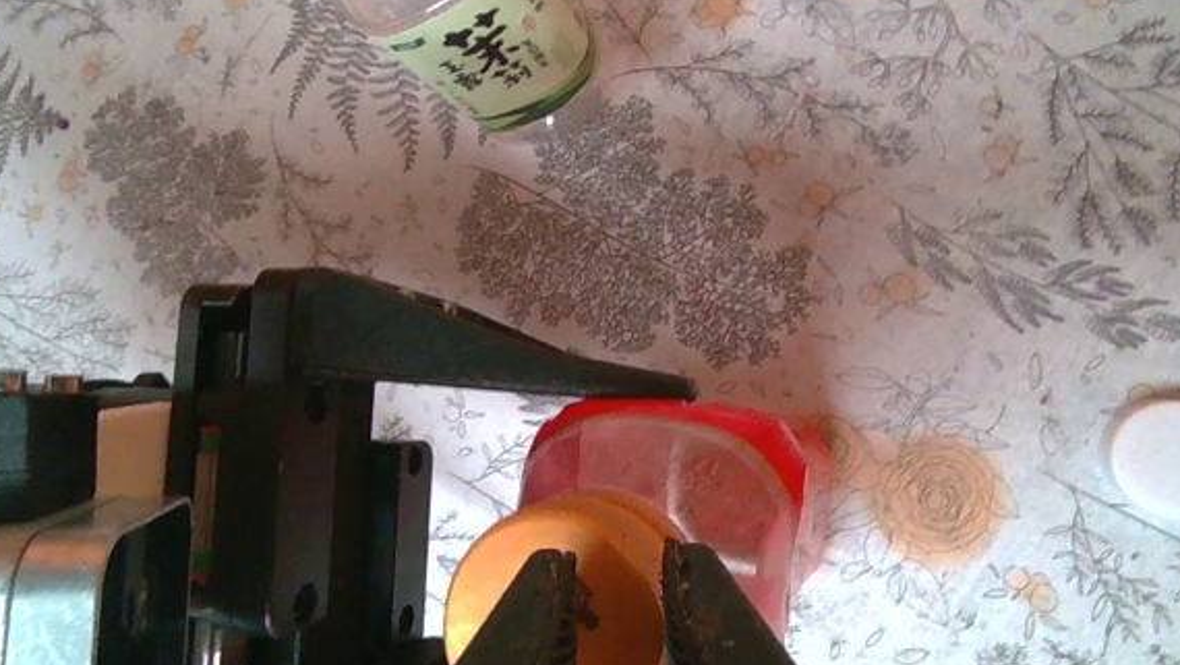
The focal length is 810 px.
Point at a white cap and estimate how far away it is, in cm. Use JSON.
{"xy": [1174, 452], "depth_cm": 26.4}
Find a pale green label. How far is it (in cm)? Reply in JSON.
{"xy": [508, 48], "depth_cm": 26.6}
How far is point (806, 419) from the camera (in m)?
0.31
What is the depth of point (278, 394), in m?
0.15
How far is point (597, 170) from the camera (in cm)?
34.3
